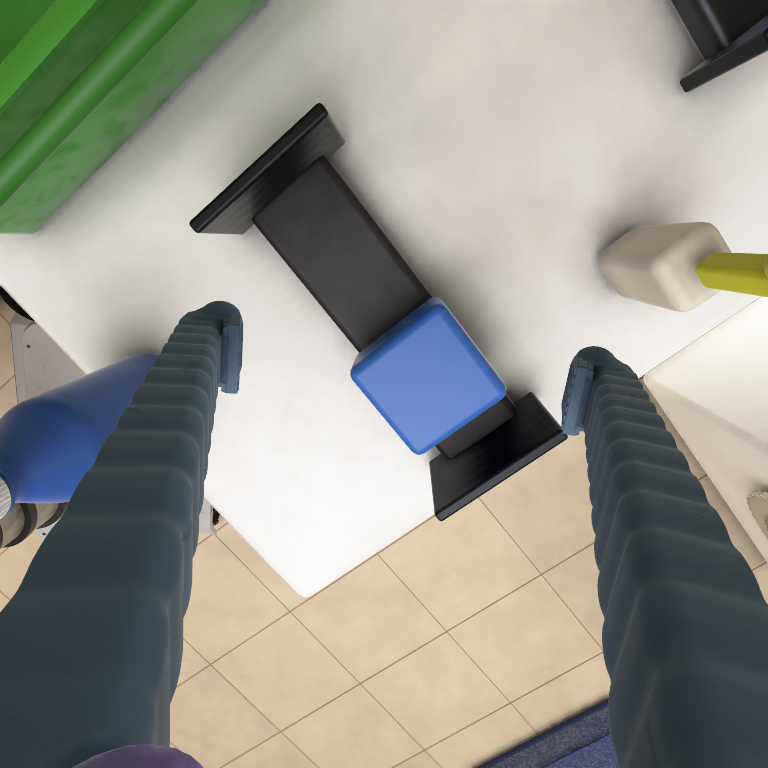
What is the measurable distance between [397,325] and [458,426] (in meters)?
0.09

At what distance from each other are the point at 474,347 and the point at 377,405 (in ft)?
0.28

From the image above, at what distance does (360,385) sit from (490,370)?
0.10 metres

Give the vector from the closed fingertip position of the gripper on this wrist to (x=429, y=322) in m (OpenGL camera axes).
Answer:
(0.021, 0.031, -0.061)

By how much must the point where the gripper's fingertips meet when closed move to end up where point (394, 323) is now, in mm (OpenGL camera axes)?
(-3, 38, -123)

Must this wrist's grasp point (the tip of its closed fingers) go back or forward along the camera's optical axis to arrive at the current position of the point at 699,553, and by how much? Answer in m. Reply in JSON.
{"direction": "back", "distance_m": 0.201}

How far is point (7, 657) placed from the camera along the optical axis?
0.199ft

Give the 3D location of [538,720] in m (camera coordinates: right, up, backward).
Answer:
(0.509, -1.110, -1.654)

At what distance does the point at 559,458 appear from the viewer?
1395mm

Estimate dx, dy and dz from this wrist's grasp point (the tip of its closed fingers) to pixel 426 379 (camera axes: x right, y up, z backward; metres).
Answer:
(0.020, -0.010, -0.073)

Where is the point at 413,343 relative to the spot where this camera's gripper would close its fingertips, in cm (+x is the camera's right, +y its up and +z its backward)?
(1.0, 1.7, -6.6)

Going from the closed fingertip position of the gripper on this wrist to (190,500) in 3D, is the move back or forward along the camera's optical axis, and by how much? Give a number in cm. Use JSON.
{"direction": "back", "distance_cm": 19.6}

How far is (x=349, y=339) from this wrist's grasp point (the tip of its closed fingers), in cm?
14.0

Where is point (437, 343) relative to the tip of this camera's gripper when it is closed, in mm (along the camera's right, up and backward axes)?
(27, 16, -65)

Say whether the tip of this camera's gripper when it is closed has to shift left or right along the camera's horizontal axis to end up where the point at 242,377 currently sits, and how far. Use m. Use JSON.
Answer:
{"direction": "left", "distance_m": 0.146}

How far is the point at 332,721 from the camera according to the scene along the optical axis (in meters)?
1.69

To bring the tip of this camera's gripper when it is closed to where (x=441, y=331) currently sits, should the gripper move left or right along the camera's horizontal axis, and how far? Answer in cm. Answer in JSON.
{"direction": "right", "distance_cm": 3.0}

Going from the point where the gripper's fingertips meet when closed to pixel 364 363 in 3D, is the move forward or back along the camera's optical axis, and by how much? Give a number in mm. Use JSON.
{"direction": "forward", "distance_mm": 74}

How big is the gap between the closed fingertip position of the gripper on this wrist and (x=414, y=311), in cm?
11.3

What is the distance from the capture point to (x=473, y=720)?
1.67 m
